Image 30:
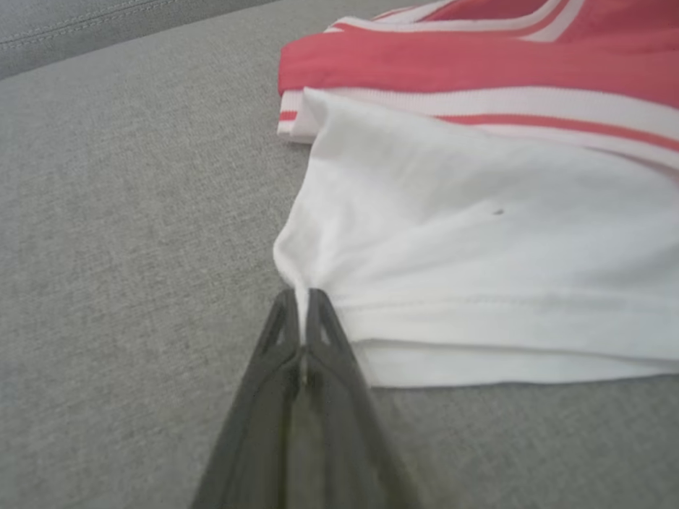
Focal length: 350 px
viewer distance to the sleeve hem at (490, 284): 10.1 cm
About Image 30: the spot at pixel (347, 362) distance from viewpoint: 7.8 cm
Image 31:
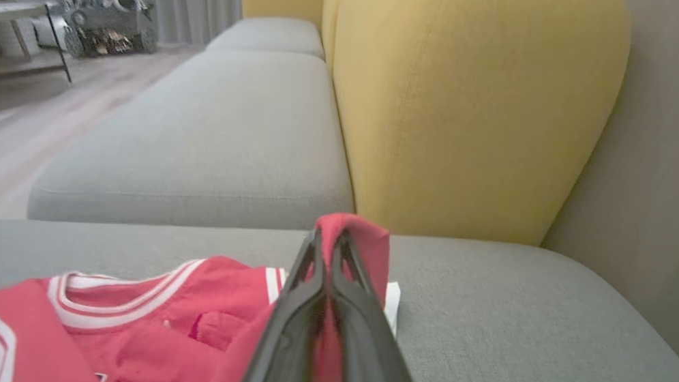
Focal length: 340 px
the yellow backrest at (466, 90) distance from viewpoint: 41.4 cm
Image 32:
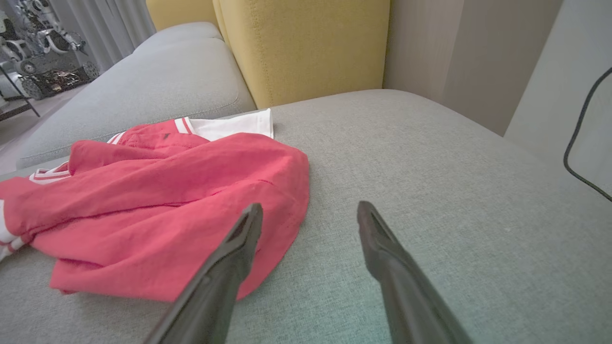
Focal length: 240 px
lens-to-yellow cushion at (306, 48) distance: 46.6 cm
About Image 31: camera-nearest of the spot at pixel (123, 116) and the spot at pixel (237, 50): the spot at pixel (123, 116)
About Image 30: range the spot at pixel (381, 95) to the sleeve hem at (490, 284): 7.3 cm
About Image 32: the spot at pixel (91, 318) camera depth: 15.4 cm
